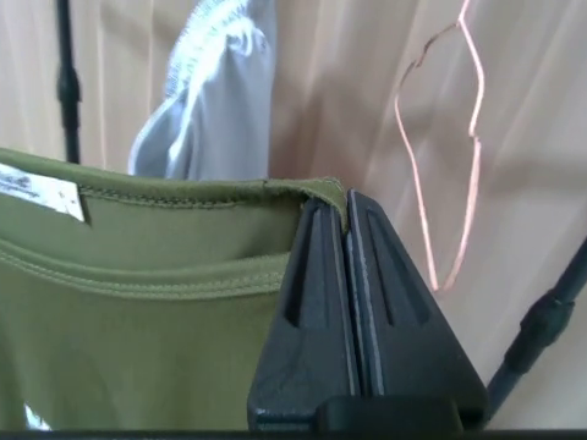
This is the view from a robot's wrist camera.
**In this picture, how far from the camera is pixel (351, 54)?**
22.5 inches

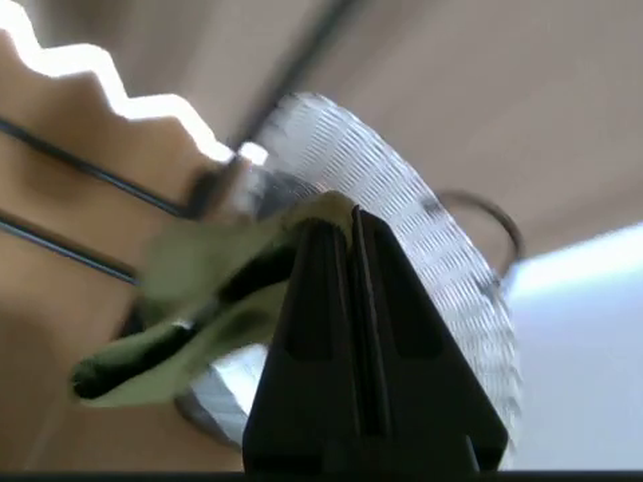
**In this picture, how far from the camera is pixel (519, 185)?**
34.0 inches

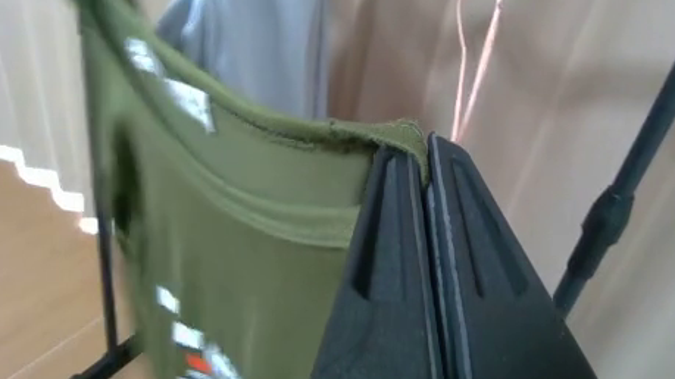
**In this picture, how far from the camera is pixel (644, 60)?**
21.0 inches

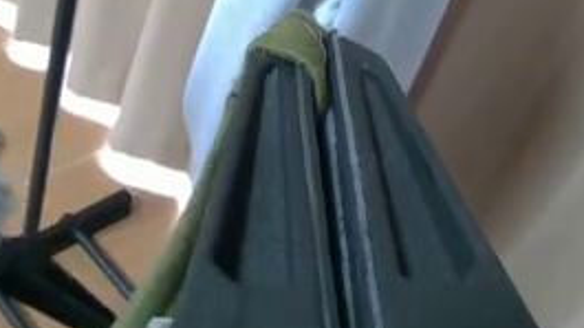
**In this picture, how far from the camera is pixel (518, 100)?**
27.7 inches

